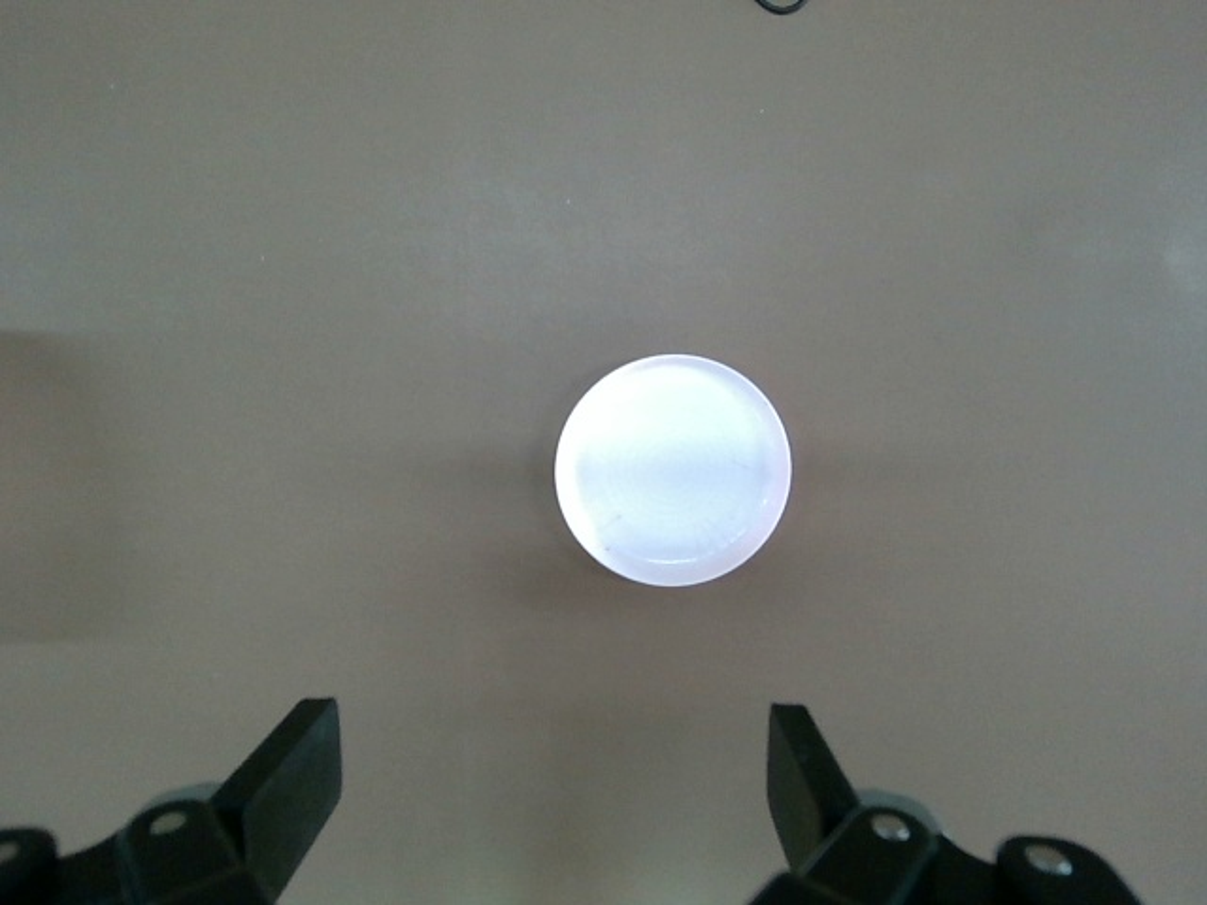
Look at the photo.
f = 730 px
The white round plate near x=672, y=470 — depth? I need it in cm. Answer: I'd say 58.8 cm.
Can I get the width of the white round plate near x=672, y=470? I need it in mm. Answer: About 185 mm across.
